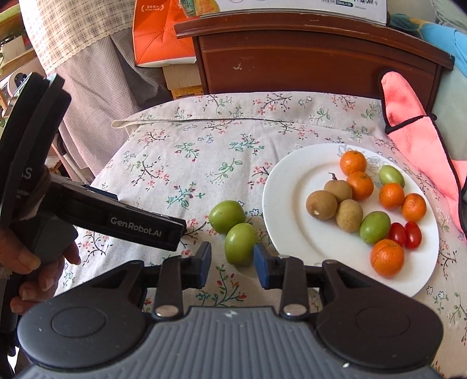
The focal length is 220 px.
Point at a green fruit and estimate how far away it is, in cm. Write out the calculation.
Position in the image: (227, 213)
Endpoints: (211, 226), (241, 206)
Apparent size = sqrt((241 - 211)**2 + (226 - 206)**2) = 36 px
Actual size ~ 3.2 cm
Distance = focal length * actual size / apparent size = 220 * 3.2 / 36 = 19.6 cm
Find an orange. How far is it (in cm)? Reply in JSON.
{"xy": [386, 257], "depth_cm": 13.4}
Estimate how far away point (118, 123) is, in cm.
39.7
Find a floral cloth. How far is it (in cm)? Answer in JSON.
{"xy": [190, 154], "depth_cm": 29.1}
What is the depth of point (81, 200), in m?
0.103
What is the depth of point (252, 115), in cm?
33.8
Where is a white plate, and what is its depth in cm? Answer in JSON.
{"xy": [297, 234], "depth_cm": 18.0}
